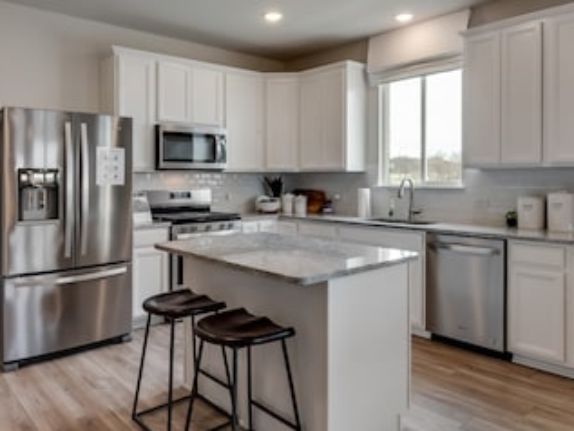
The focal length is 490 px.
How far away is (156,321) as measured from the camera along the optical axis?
4454 mm

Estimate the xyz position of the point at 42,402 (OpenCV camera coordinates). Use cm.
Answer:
(-141, 107, 291)

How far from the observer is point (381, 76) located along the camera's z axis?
4.88m

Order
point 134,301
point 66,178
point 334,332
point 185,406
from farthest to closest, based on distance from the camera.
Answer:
point 134,301 → point 66,178 → point 185,406 → point 334,332

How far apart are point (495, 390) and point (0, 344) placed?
323 centimetres

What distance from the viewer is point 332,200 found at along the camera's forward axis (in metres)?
5.50

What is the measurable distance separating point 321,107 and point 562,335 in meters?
3.03

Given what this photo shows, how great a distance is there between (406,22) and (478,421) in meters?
3.40

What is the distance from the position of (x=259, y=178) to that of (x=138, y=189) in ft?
5.00

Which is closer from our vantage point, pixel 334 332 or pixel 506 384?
pixel 334 332

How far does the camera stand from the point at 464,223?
14.0ft

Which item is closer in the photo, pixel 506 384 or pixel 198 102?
pixel 506 384

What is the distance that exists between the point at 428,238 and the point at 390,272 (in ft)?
5.17

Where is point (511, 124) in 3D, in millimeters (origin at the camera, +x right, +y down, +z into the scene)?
(1710, -710, 3656)

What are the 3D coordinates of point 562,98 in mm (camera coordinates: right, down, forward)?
(1934, -832, 3357)

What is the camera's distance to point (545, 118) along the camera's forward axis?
11.4 feet

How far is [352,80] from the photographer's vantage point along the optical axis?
16.1 feet

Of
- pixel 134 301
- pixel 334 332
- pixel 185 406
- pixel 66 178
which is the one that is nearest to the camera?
pixel 334 332

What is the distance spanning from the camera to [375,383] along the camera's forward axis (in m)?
2.40

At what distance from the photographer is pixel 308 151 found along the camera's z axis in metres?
5.26

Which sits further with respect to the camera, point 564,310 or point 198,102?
point 198,102

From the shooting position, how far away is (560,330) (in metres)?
3.25

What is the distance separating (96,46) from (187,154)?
1.34 m
